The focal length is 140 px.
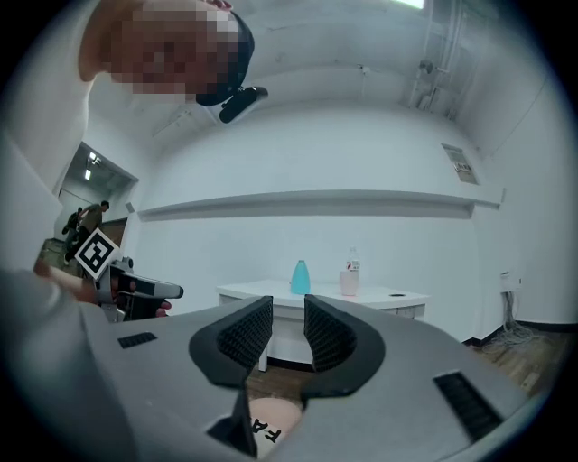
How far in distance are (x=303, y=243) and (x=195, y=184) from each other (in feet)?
5.030

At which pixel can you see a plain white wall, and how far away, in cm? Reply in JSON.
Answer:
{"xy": [271, 244], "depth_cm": 121.4}

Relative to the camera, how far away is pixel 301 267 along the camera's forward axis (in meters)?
0.562

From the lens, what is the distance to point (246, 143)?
1488 millimetres

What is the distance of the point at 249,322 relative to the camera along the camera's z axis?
0.076 m

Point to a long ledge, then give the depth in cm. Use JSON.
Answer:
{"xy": [307, 203], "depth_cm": 124.7}

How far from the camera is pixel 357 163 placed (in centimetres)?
108.3

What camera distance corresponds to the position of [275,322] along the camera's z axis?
1.598 feet

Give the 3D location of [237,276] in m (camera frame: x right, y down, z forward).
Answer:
(-0.475, 0.457, 1.199)

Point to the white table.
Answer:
(253, 291)

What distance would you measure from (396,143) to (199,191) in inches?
90.41

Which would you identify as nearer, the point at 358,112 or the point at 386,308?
the point at 386,308

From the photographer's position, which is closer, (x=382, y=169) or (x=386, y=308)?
(x=386, y=308)

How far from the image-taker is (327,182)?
3.577 ft

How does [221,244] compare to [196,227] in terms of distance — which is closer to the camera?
[221,244]

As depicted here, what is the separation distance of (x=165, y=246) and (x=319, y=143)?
94.92 inches

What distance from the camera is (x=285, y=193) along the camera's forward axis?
1.185 m

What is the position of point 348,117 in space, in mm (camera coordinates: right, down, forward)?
(732, -1335, 1287)

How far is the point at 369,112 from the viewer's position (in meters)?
1.258

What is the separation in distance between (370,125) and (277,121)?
1146 mm
